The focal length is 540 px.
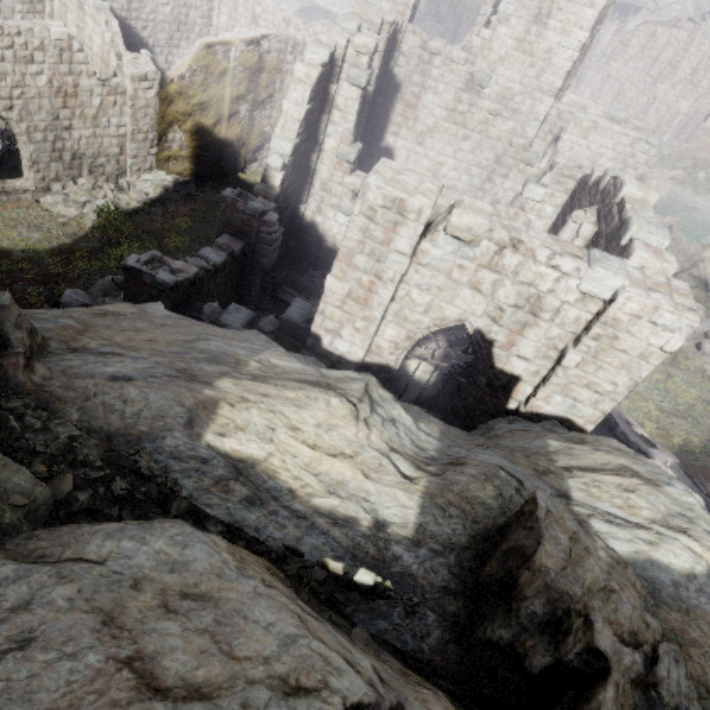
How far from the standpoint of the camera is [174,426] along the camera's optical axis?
16.8 ft

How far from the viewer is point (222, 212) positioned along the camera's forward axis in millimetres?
16618

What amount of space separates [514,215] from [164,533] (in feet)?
60.6

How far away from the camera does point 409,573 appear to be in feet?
15.9

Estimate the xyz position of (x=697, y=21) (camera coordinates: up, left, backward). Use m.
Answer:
(32.30, -32.70, -59.65)

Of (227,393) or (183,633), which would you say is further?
(227,393)

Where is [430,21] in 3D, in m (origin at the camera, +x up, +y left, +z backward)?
(38.02, -8.05, -65.85)

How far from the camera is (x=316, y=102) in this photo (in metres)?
18.4

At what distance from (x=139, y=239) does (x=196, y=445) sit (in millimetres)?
18637

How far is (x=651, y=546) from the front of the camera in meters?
6.05

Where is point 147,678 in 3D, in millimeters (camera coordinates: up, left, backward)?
(-1612, 1030, -2492)

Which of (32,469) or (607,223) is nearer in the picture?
(32,469)

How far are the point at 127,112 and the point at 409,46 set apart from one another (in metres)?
13.1

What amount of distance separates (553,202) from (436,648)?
57.6ft

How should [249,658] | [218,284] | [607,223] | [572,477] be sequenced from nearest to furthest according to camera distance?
1. [249,658]
2. [572,477]
3. [607,223]
4. [218,284]

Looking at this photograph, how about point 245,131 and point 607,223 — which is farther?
point 245,131

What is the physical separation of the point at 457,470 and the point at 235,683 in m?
3.81

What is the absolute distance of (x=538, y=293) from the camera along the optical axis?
34.1ft

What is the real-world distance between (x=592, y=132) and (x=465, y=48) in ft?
26.2

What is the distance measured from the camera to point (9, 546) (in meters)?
3.19

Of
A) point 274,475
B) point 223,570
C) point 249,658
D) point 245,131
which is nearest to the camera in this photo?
point 249,658

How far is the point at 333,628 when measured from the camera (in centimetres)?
374

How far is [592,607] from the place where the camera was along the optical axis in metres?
4.39
